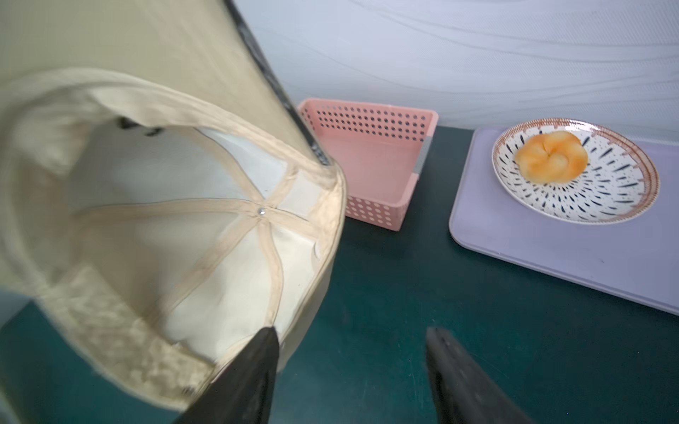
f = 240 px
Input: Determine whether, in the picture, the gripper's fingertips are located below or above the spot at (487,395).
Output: The gripper's fingertips appear above the spot at (487,395) in the picture.
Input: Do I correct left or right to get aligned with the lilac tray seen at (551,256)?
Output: In this image, the lilac tray seen at (551,256) sits on the gripper's right.
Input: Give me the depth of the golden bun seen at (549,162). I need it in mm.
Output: The golden bun seen at (549,162) sits 379 mm from the camera.
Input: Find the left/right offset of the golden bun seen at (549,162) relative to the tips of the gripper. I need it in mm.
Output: Seen from the wrist camera, the golden bun seen at (549,162) is offset from the fingertips by 320 mm to the right.
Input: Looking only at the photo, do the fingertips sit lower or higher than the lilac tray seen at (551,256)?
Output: The fingertips are lower in the photo.
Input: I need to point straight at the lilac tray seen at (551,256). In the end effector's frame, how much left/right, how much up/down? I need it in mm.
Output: In the gripper's own frame, pointing the fingers straight at the lilac tray seen at (551,256) calls for a shift of 288 mm to the right and 122 mm down.
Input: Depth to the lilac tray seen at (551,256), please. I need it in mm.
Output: The photo places the lilac tray seen at (551,256) at a depth of 338 mm.
